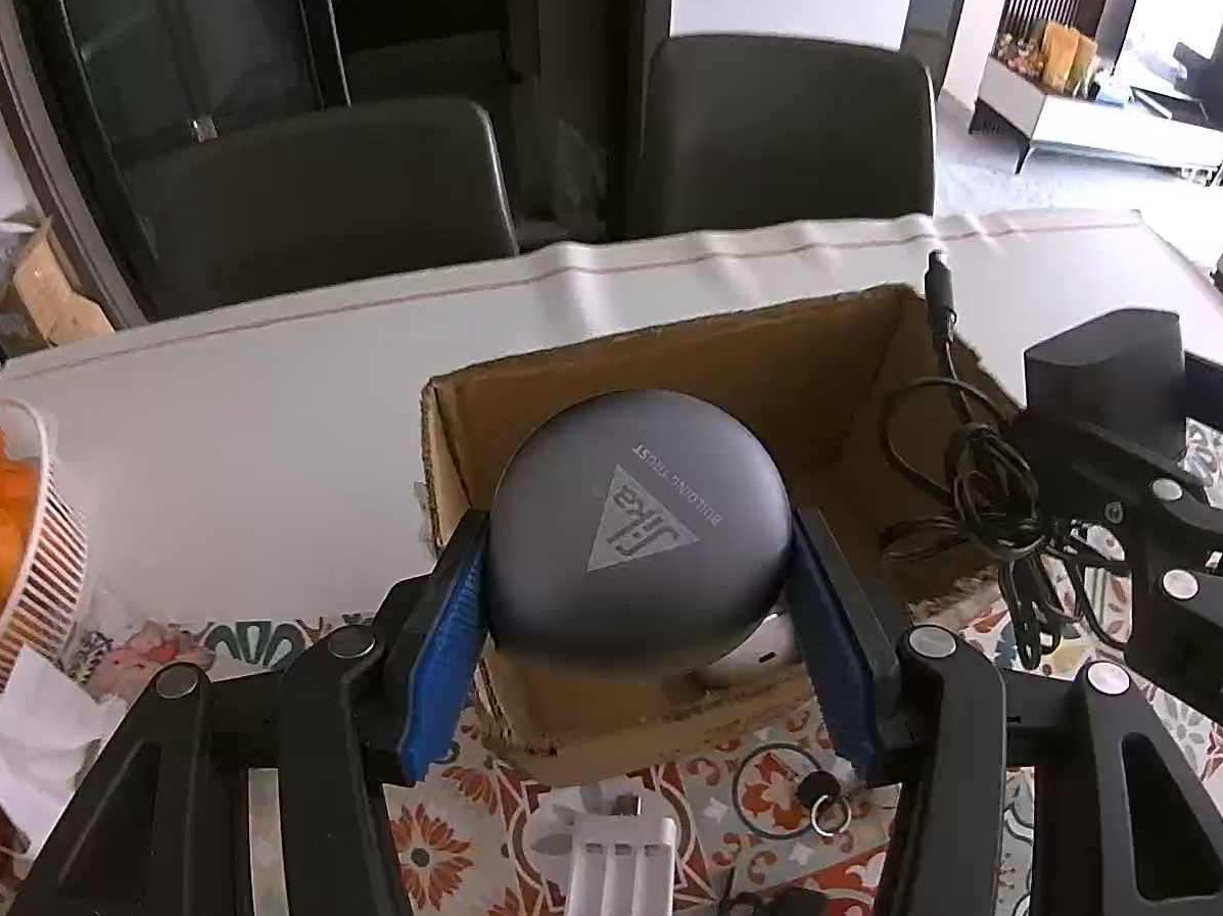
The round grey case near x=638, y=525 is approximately 5 cm in width.
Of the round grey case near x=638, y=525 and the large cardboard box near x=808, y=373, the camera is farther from the large cardboard box.
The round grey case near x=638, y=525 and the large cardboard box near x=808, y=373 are 23 cm apart.
